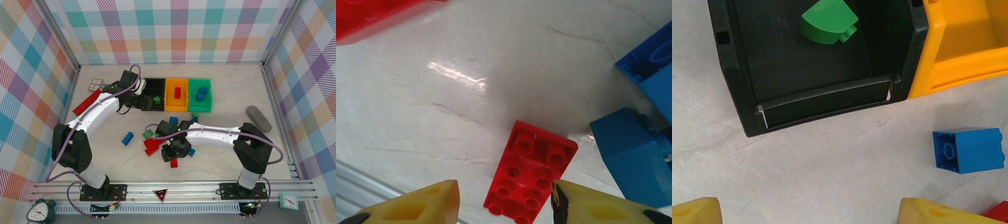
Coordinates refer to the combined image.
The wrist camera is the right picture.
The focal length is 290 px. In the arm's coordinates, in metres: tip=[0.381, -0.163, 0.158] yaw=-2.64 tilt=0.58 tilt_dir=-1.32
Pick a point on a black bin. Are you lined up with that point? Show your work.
Black bin: pixel (736, 61)
Where the gripper would land: (782, 168)
Error right in the image ≈ -0.029 m
Error up in the image ≈ 0.064 m
Image right, in the arm's axes = (cos(yaw), sin(yaw)) = (cos(-2.64), sin(-2.64)) = (-0.877, -0.481)
Image up, in the arm's axes = (-sin(yaw), cos(yaw)) = (0.481, -0.877)
Move = error right × image right + error up × image up = -0.029 × (-0.877, -0.481) + 0.064 × (0.481, -0.877) = (0.056, -0.042) m
New position = tip + move = (0.381, -0.163) + (0.056, -0.042) = (0.437, -0.205) m
Length of the move = √(0.056² + (-0.042)²) = 0.070 m
Lined up (within 0.02 m)? 0.070 ≥ 0.02, so no
